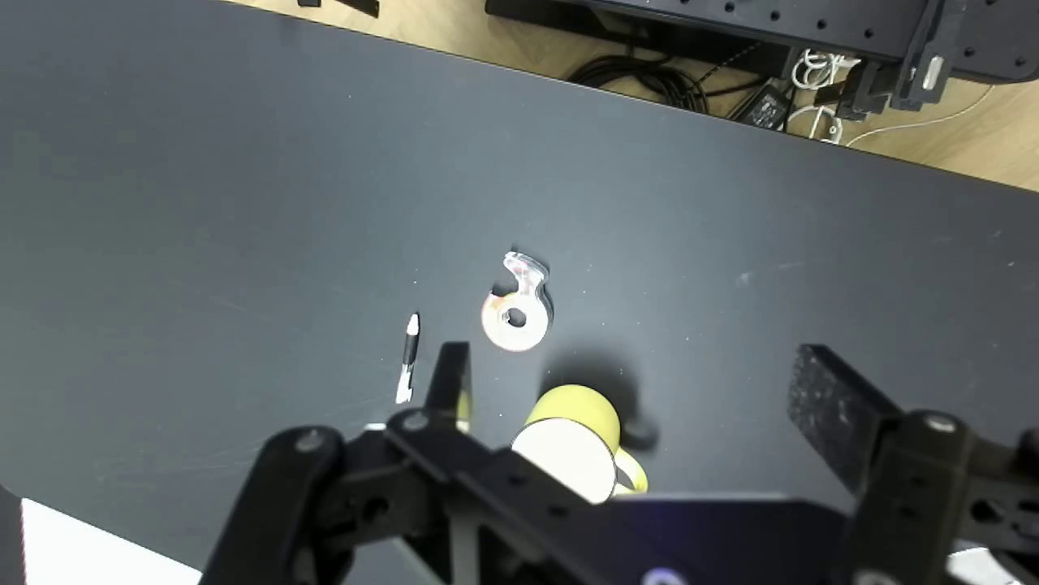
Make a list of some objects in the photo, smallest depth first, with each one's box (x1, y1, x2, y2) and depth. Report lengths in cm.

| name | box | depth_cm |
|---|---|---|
| yellow mug | [511, 385, 648, 504] | 49.4 |
| black and white pen | [395, 313, 420, 404] | 62.5 |

